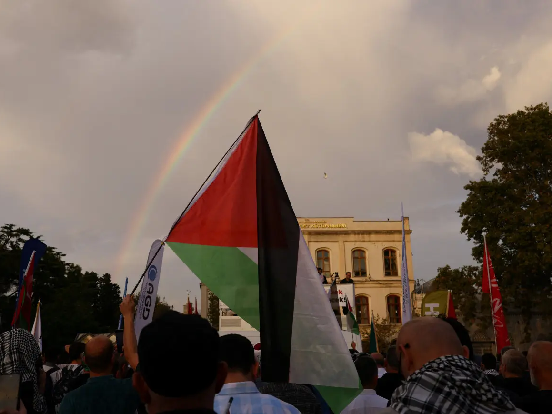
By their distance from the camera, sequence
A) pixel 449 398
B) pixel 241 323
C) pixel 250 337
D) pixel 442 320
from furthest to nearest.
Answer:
pixel 241 323 → pixel 250 337 → pixel 442 320 → pixel 449 398

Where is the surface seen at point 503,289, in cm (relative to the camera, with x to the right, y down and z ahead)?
(1165, 424, 2959)

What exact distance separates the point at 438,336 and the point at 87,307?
5817cm

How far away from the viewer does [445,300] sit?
41.7 ft

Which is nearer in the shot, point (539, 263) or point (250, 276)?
point (250, 276)

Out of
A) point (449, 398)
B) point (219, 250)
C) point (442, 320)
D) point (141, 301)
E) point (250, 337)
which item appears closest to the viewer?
point (449, 398)

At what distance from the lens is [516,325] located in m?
37.8

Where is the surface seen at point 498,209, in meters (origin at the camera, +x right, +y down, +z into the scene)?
(11.27, 0.12, 29.23)

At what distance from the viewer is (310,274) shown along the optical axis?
435 cm

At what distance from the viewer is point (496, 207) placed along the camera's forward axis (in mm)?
29296

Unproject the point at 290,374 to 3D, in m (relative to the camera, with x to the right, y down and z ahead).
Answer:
(0.10, 1.16, 3.99)

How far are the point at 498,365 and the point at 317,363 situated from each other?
6481mm

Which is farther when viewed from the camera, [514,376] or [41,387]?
[514,376]

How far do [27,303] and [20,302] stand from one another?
0.48m

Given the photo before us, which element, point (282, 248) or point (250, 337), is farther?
point (250, 337)

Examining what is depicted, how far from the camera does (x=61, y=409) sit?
360 centimetres

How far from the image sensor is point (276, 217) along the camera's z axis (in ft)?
15.2

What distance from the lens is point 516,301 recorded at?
30.0 meters

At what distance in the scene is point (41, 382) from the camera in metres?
4.44

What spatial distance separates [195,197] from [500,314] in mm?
10614

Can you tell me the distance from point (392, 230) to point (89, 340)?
168 feet

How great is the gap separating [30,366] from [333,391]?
85.2 inches

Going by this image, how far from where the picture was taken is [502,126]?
30.6m
